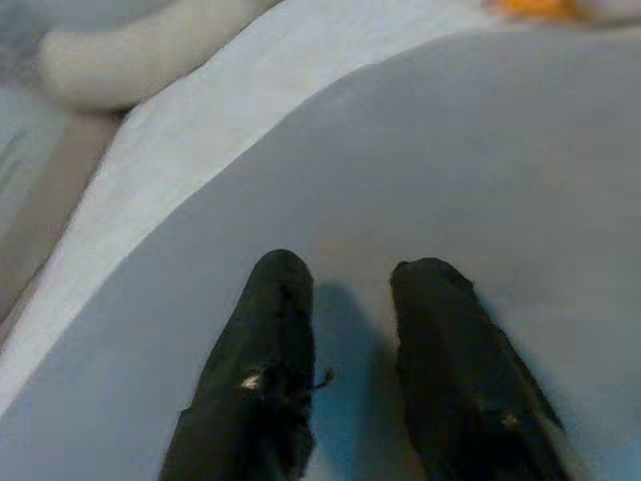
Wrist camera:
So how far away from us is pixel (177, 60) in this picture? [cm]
About 88.9 cm from the camera.
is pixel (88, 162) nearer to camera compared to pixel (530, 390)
no
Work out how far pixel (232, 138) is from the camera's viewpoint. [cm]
Depth: 56.9 cm.
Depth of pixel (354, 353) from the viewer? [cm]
It's about 9.7 cm away.
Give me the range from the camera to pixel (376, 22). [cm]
It's roughly 53.7 cm from the lens.
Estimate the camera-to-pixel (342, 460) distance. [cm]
Approximately 8.0 cm.
